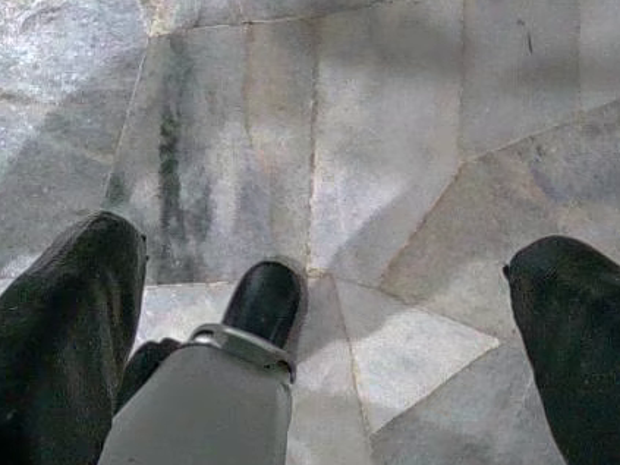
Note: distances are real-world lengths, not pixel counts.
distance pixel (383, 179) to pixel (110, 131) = 11.5 in
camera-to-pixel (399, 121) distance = 25.0 in
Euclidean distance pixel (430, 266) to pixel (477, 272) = 2.0 in
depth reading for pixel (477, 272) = 25.2 in
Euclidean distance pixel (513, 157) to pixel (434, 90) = 4.3 in
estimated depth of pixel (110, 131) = 24.6 in
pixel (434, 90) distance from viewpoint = 25.0 in
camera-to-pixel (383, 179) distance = 25.1 in
